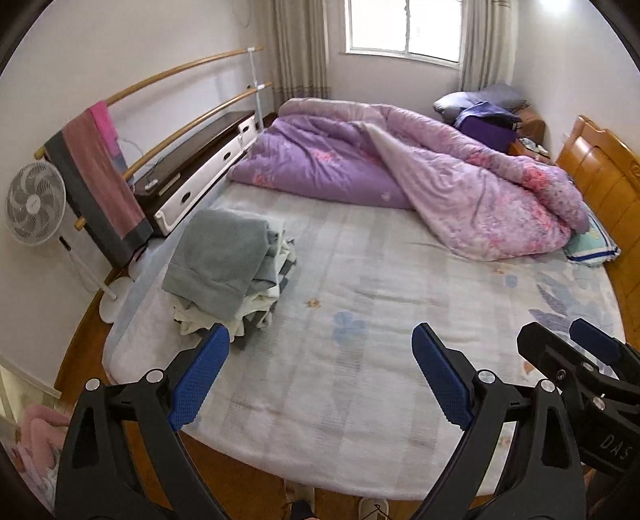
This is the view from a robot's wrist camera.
Q: Of the spot at pixel (486, 186) and the spot at pixel (369, 127), which one is farther from the camera?
A: spot at pixel (369, 127)
Q: Would you say the spot at pixel (393, 115) or the spot at pixel (307, 371) is farther from the camera?
A: spot at pixel (393, 115)
Q: Tell me whether the spot at pixel (447, 234) is closer to the camera than the spot at pixel (244, 82).
A: Yes.
Q: how far away is the spot at pixel (375, 336) from the camera in this shot
(Unit: cm) Number only.
A: 59.0
